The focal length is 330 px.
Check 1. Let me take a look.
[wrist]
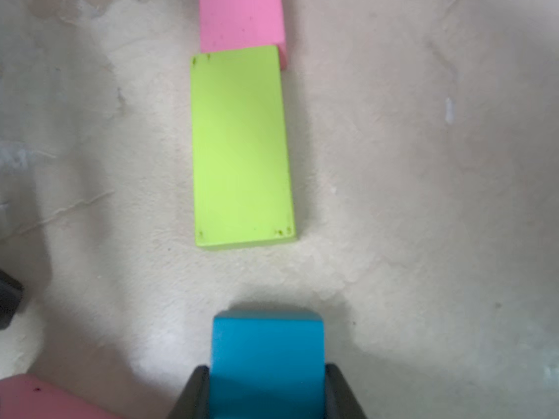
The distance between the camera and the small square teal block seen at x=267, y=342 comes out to 90 mm.
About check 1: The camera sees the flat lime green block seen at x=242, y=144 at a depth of 103 mm.
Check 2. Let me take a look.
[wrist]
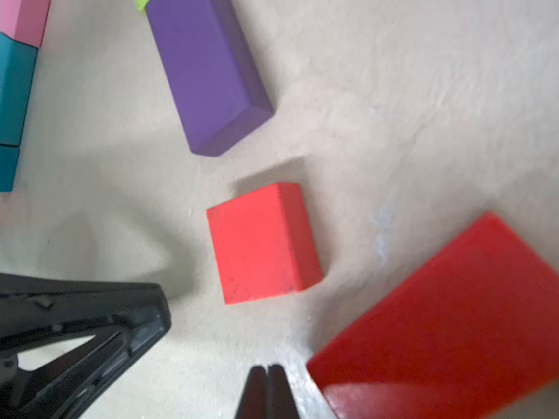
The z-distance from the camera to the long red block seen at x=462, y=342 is 75 mm.
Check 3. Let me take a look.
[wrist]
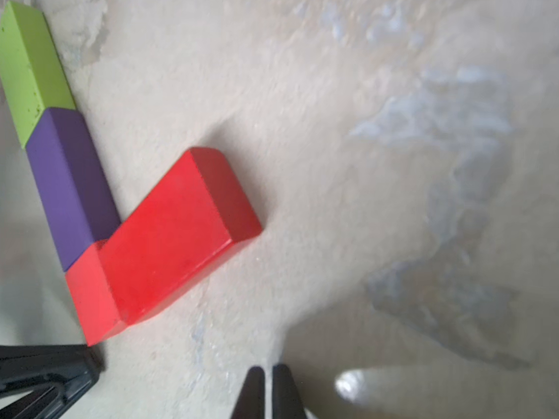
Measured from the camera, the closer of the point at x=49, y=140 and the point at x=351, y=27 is the point at x=351, y=27.
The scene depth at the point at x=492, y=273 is 71 mm.
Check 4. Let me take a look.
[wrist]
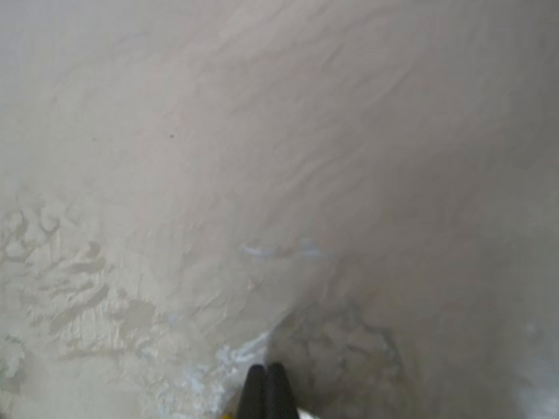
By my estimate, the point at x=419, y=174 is 80 mm from the camera.
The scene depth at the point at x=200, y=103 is 100 mm.
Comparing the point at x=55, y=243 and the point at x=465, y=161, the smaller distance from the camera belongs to the point at x=465, y=161.
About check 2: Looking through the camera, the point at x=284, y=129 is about 113 mm away.
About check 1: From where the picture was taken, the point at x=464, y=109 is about 118 mm away.
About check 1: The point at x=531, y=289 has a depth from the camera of 106 mm.
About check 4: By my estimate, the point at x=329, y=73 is 85 mm from the camera.
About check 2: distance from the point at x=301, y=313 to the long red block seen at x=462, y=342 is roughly 50 mm
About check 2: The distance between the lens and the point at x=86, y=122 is 175 mm.
